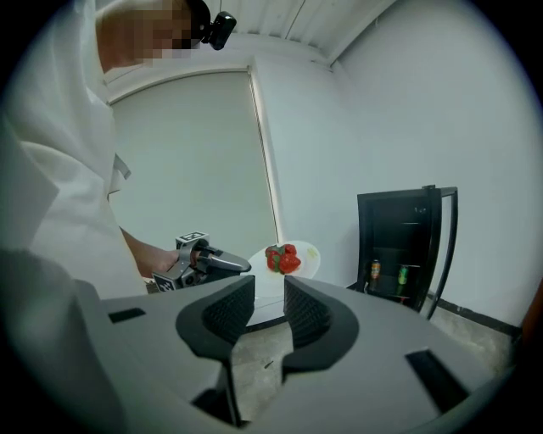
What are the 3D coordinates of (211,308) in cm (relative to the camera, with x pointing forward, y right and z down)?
(5.8, -3.4, 5.2)

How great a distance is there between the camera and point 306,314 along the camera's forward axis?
73 mm

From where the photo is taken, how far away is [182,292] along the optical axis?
0.064 meters

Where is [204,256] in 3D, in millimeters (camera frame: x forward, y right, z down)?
(226, -131, 80)

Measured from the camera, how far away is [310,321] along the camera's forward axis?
0.069 metres

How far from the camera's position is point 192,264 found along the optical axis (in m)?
0.212

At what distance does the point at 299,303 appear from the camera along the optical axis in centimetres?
8.2

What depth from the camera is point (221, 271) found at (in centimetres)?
22.7

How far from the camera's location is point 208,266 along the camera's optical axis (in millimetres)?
225

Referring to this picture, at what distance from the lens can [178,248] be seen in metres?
0.250

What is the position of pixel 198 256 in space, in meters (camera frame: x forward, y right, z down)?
(0.226, -0.145, 0.081)

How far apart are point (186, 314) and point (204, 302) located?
0.54 inches

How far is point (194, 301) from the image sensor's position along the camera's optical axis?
0.057 meters
